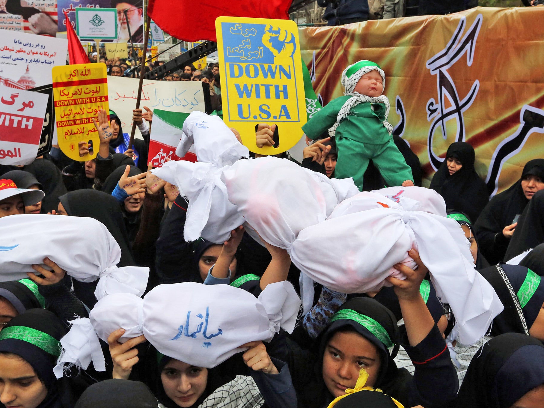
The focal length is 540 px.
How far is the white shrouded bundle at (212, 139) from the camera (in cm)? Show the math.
Edge pixels: (182, 131), (248, 151)
Actual size ≈ 29.5 cm
Size in pixels = √((248 − 182)² + (151 − 131)²) = 69 px
Depth = focal length × actual size ÷ size in pixels = 540 × 29.5 ÷ 69 = 230.9 cm
